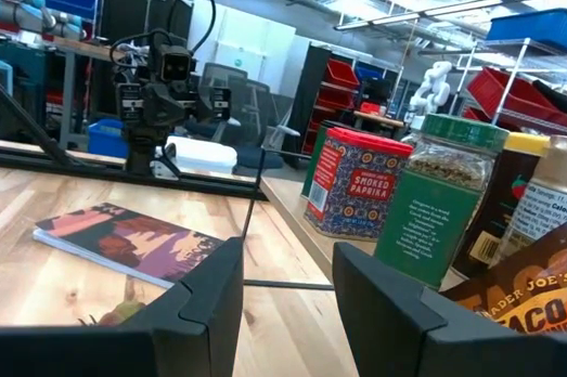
| the green-lidded jar at [445, 178]/the taco seasoning packet closer to jaws | the green-lidded jar |
